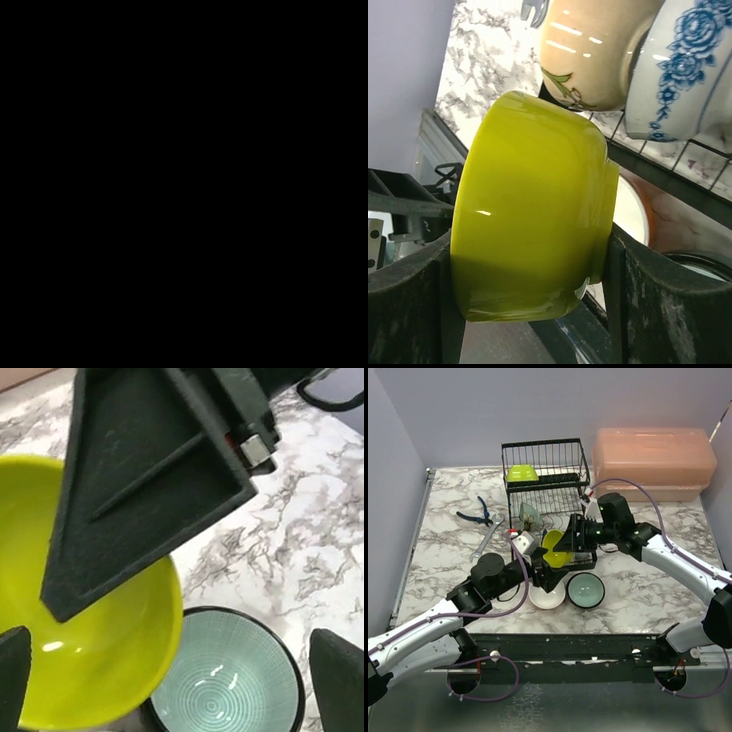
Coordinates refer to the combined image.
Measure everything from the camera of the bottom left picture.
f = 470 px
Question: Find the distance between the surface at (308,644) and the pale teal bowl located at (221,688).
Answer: 130 millimetres

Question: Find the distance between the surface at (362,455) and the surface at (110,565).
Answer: 584 millimetres

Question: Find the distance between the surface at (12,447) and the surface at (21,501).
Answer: 340 millimetres

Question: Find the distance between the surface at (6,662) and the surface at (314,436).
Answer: 608 millimetres

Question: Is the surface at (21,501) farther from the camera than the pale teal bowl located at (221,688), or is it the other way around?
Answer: the pale teal bowl located at (221,688)

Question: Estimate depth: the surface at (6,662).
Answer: 127 millimetres

